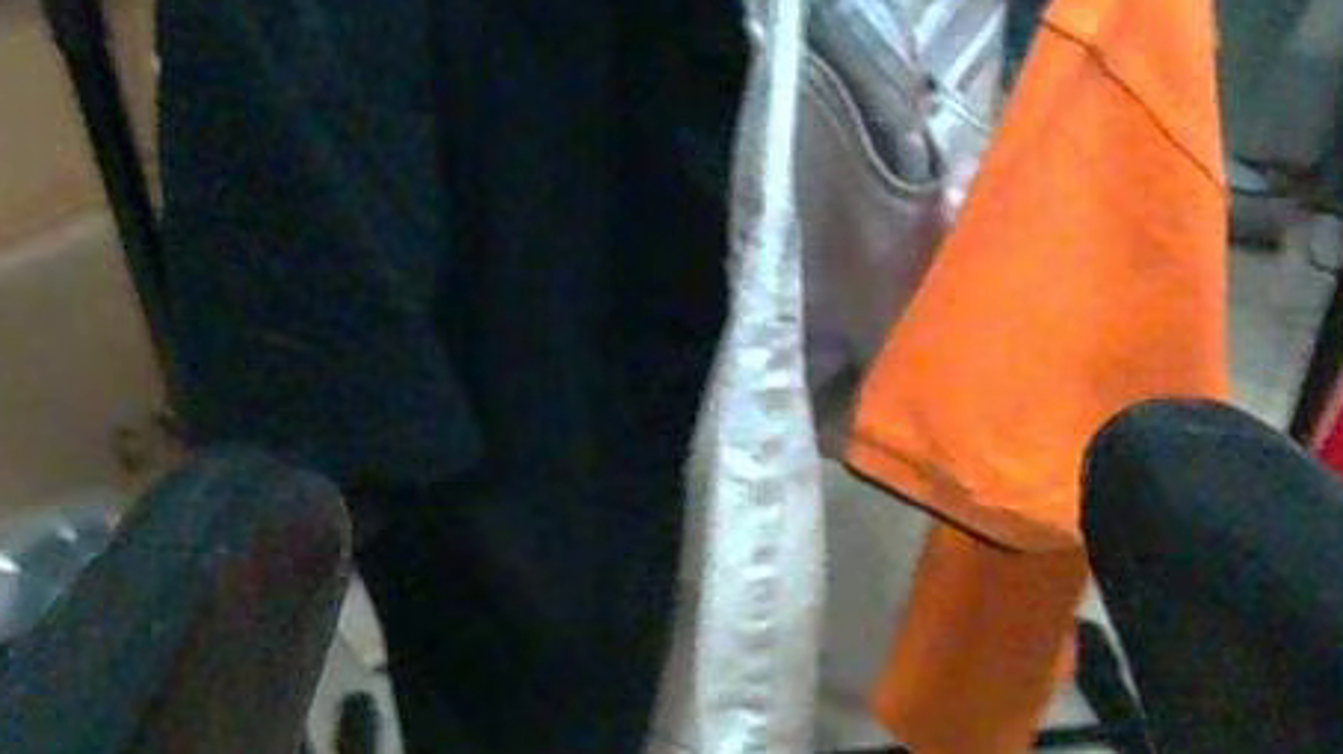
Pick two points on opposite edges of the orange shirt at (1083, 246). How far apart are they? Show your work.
Physical size ~ 11.2 cm
Endpoints: (969, 203), (1226, 300)
Apparent size = sqrt((1226 - 969)**2 + (300 - 203)**2) = 275 px
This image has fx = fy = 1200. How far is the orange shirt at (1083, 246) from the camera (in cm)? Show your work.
Depth = focal length * physical size / apparent size = 1200 * 11.2 / 275 = 48.9 cm
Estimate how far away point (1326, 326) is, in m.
0.70
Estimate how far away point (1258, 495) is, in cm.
8.2
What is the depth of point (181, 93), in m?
0.43
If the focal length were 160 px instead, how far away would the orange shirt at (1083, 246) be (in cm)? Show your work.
Depth = focal length * physical size / apparent size = 160 * 11.2 / 275 = 6.5 cm
